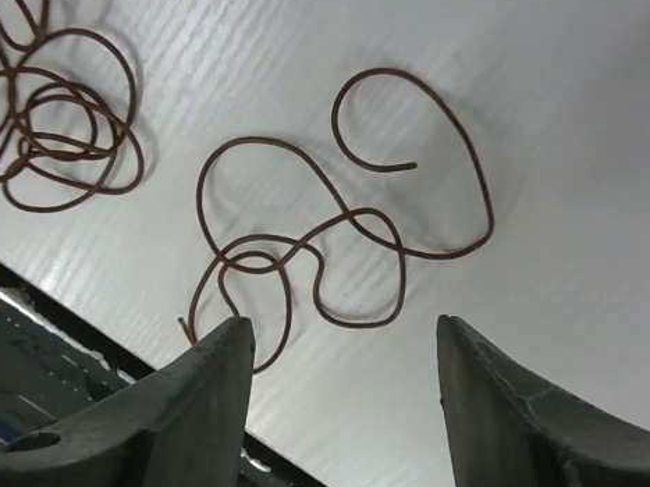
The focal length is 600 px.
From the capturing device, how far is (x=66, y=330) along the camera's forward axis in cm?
22.3

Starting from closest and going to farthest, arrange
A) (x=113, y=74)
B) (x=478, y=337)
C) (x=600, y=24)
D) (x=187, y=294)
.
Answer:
(x=478, y=337) < (x=600, y=24) < (x=113, y=74) < (x=187, y=294)

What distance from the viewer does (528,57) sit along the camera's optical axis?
0.16 metres

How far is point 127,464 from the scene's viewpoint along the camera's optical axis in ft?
0.22

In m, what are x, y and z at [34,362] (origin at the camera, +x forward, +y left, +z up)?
(0.229, 0.109, -0.045)

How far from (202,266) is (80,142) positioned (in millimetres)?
54

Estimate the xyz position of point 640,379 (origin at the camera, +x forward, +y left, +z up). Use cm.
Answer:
(19.7, -10.6, -4.6)

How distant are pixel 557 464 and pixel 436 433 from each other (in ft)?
0.54

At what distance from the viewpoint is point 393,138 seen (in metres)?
0.18

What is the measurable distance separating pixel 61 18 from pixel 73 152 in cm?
3.9

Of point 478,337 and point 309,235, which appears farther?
point 309,235

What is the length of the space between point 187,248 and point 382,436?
99mm

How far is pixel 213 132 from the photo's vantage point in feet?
0.61

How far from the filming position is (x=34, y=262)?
8.38 inches

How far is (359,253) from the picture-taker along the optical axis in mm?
194

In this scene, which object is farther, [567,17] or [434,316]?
[434,316]

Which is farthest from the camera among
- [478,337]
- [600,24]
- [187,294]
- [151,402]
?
[187,294]

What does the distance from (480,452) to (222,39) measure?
0.13m

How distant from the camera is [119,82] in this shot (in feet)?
0.60

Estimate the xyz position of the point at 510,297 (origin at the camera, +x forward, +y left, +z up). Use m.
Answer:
(0.192, -0.060, -0.017)

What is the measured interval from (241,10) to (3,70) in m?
0.07

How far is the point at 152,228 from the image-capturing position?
0.20 metres

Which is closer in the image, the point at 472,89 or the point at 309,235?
the point at 472,89
